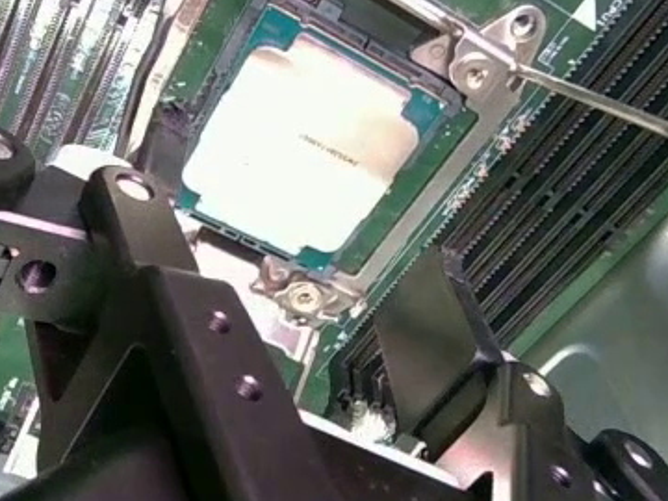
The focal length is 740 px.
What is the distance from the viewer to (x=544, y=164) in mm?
180

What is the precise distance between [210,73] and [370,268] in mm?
66

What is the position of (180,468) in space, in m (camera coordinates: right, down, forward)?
(-0.015, 0.022, 0.072)

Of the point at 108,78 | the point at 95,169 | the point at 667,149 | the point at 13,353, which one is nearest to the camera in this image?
the point at 95,169

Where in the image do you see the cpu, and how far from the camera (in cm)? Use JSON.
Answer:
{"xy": [303, 138], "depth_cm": 16.3}

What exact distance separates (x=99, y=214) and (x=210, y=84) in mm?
65

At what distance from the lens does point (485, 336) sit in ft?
0.43

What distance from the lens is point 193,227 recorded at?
17.7 centimetres

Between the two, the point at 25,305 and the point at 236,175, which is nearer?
the point at 25,305

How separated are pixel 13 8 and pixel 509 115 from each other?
4.37 inches

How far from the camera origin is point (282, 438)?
74 mm

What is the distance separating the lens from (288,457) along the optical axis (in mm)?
72

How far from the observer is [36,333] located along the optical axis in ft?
0.35

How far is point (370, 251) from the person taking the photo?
0.19 meters

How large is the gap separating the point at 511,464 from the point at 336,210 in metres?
0.09

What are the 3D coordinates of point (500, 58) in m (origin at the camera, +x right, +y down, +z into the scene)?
(0.034, -0.040, 0.159)

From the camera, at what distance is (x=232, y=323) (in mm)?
86

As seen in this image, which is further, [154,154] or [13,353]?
[13,353]
